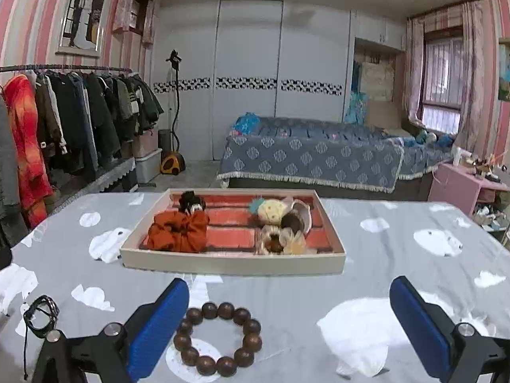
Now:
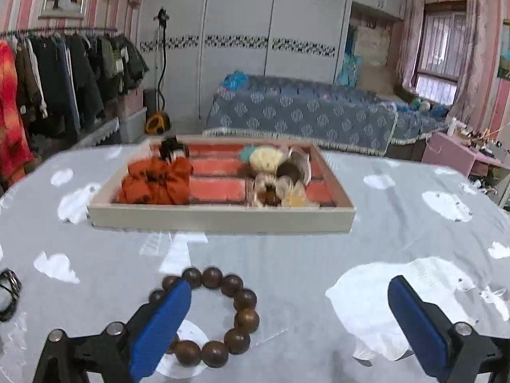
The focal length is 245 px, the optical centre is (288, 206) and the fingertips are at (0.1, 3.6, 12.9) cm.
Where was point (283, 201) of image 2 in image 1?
[285, 248]
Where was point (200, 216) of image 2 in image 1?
[216, 261]
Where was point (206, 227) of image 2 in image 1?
[221, 270]
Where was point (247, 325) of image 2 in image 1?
[252, 346]
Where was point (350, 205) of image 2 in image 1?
[342, 250]
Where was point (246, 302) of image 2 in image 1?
[252, 329]
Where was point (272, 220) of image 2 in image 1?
[276, 264]
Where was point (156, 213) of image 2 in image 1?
[179, 258]
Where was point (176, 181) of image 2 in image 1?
[195, 232]
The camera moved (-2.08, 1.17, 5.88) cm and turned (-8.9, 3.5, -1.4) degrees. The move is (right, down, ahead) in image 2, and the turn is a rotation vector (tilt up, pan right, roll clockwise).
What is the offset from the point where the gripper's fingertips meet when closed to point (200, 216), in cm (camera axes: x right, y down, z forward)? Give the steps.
In image 1: (216, 261)
Lens distortion: small
Corrected for the turn = (216, 261) rotated by (8.9, -3.5, 1.4) degrees = (200, 221)
Disparity in y = 221 - 216 = 5 px, too small to triangulate
Depth by eye ~ 25.1 cm
Right of the camera ~ -9.4 cm
Down from the camera ~ 1.0 cm
Offset = (right, down, depth) - fingertips = (-9.4, 1.0, 25.1) - (0.1, 3.6, 12.9) = (-9.5, -2.6, 12.2) cm
Between the fingers? no
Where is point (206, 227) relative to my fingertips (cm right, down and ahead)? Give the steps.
In image 1: (221, 270)
Lens distortion: small
Corrected for the turn = (221, 270) rotated by (8.9, -3.5, 1.4) degrees = (206, 230)
Disparity in y = 230 - 227 = 3 px, too small to triangulate
Depth by eye ~ 26.2 cm
Right of the camera ~ -9.1 cm
Down from the camera ~ 2.4 cm
Offset = (right, down, depth) - fingertips = (-9.1, 2.4, 26.2) - (0.1, 3.6, 12.9) = (-9.2, -1.2, 13.3) cm
Between the fingers? no
